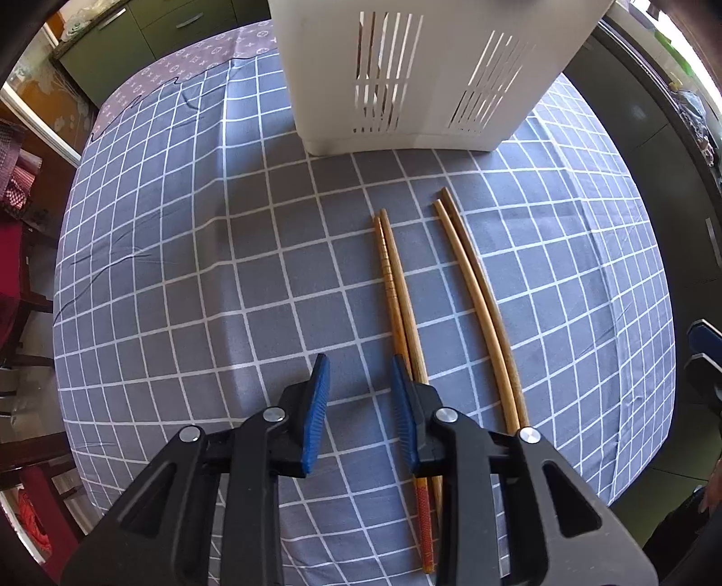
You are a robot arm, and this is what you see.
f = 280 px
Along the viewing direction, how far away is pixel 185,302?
13.2cm.

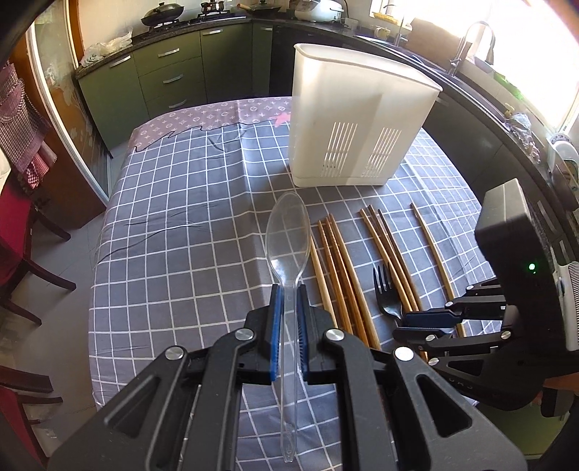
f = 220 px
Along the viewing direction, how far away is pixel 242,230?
22.4cm.

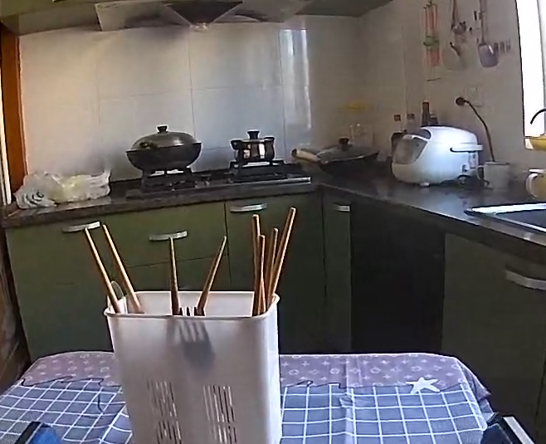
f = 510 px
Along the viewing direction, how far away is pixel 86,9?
191.5cm.

